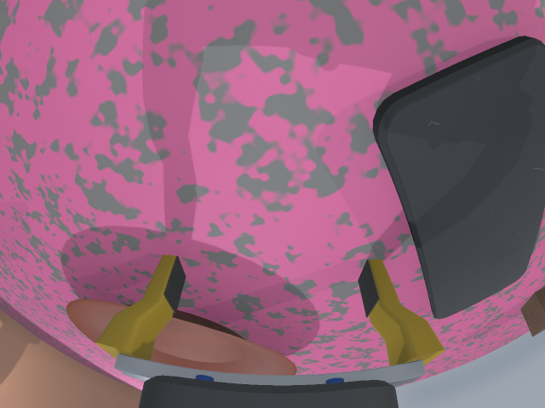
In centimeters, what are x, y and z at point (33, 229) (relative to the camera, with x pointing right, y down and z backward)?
(-14.4, 1.5, -10.5)

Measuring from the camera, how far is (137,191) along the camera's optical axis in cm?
8.5

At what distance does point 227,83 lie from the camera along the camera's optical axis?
6.1cm

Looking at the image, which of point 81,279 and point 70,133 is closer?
point 70,133

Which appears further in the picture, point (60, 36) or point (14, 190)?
point (14, 190)

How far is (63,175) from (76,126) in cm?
2.7

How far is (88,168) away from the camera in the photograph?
0.258 feet

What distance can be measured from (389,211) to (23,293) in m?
0.367

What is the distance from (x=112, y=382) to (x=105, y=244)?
73.9cm

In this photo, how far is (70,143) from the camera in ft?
0.235

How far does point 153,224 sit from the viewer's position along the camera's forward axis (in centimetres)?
9.5

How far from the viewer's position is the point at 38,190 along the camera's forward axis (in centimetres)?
8.6

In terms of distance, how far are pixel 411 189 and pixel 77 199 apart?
129 mm

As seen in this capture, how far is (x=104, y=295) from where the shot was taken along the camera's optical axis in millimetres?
142

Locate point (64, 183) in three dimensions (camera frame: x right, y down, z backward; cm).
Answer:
(-8.9, -0.9, -8.3)

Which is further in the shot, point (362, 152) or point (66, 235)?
point (66, 235)

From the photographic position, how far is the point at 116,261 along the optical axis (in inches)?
4.47
